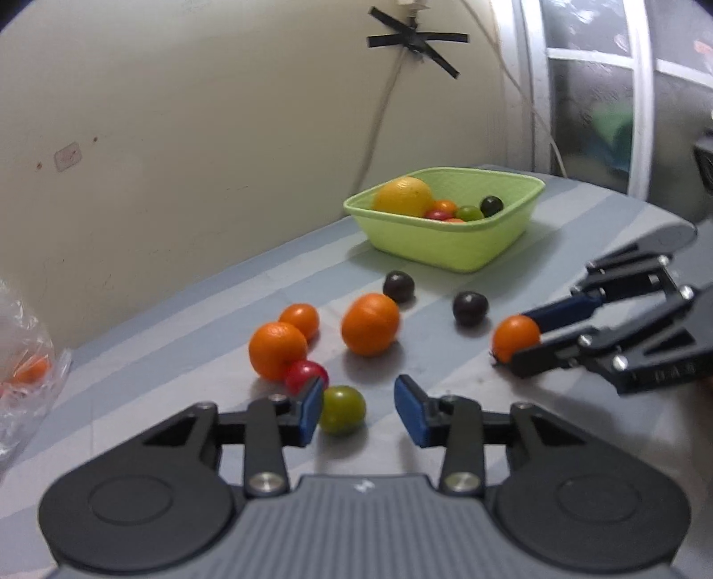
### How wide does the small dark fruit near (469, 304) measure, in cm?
2.5

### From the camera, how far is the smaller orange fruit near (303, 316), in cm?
23.5

